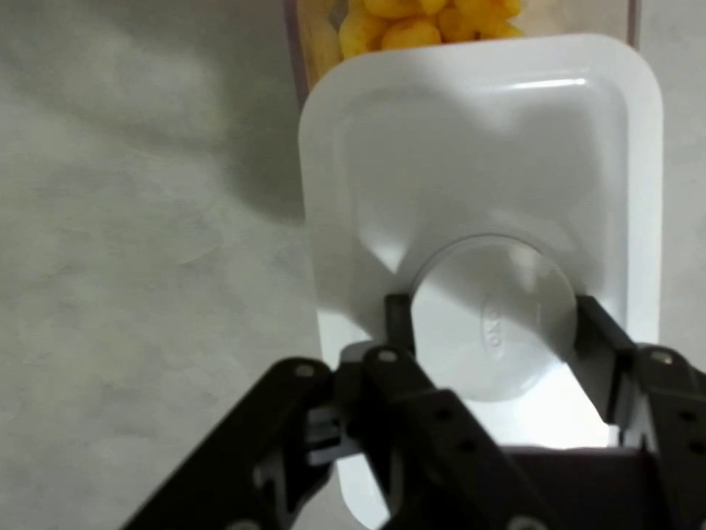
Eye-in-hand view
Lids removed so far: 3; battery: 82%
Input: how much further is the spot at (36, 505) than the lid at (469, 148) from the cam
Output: about 27.7 cm
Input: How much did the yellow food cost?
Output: Can't tell from a photo.
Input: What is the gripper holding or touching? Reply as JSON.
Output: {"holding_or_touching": "round white knob on the lid"}
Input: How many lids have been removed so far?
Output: 3 lids
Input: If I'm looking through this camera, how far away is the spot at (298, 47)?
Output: about 29.4 cm
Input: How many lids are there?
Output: There is one lid.
